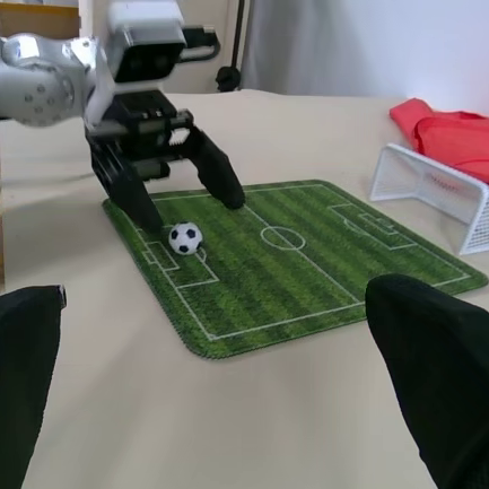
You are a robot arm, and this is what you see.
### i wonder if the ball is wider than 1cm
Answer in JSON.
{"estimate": true}

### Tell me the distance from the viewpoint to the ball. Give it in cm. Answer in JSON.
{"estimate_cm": 31.1}

